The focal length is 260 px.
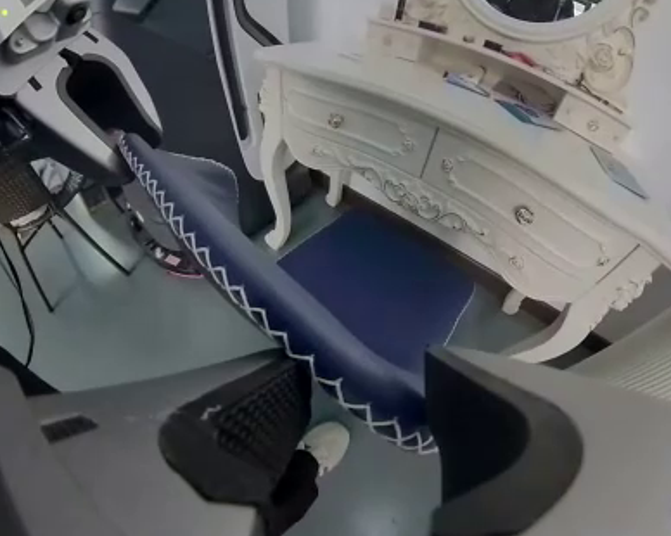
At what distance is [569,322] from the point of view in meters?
0.432

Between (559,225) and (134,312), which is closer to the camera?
(559,225)

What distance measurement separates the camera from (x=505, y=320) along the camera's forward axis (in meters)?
0.976

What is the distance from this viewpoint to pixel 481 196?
406mm

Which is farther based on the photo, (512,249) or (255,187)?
(255,187)

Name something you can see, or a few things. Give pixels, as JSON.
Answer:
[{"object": "stool", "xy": [376, 277]}]

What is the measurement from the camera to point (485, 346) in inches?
36.35

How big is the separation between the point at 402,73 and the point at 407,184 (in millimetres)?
249

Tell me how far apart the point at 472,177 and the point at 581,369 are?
75.8 cm

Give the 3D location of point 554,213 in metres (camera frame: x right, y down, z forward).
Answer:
(0.340, -0.075, 0.320)

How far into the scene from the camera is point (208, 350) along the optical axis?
878 millimetres

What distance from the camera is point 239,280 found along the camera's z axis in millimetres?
99

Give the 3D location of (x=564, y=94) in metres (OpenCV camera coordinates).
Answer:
(0.504, -0.370, 0.365)

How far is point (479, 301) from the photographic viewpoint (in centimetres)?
102.5

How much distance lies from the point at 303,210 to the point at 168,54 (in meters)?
0.857

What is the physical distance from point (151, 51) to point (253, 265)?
2.412ft

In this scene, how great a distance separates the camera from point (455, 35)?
48.8 centimetres
